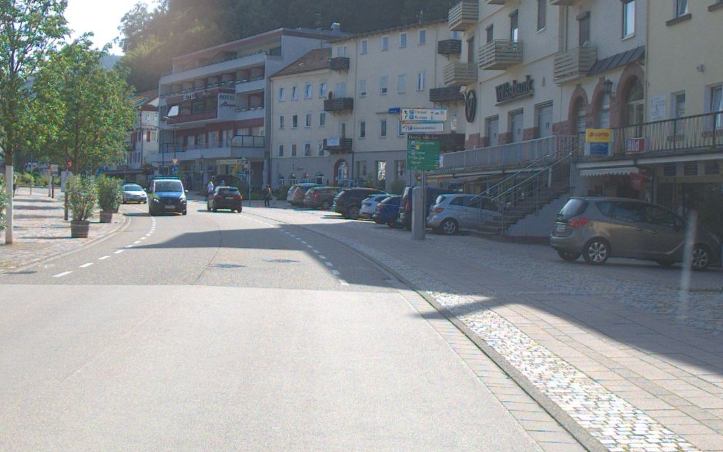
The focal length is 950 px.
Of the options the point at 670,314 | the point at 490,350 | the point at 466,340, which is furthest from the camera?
the point at 670,314

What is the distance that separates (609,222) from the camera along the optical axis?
2306 centimetres

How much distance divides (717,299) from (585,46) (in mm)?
25639

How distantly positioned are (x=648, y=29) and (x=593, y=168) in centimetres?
546

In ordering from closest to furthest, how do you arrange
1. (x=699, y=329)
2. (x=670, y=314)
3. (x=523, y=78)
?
(x=699, y=329)
(x=670, y=314)
(x=523, y=78)

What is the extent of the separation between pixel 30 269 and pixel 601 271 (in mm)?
11700

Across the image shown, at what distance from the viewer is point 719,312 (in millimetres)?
13130

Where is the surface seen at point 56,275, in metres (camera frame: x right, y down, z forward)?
(-5.52, 0.86, 16.96)

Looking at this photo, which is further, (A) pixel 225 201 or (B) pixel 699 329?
(A) pixel 225 201

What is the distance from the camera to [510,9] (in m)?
48.4

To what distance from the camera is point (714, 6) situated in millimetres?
29174

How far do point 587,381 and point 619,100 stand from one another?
29.1 metres

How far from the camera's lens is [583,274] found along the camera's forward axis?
19.5 meters

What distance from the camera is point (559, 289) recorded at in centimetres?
1637

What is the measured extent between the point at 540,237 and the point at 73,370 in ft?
88.1

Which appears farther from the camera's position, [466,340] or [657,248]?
[657,248]

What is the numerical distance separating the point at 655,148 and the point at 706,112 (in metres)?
3.38

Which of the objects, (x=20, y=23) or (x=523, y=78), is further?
(x=523, y=78)

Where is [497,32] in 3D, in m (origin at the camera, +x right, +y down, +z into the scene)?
(7.22, -9.79, 50.66)

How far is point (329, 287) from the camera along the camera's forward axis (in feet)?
52.5

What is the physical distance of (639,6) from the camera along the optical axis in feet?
115

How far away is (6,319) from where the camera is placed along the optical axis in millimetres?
11200

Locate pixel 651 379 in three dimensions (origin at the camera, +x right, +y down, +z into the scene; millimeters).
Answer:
(2589, 1306, 8652)
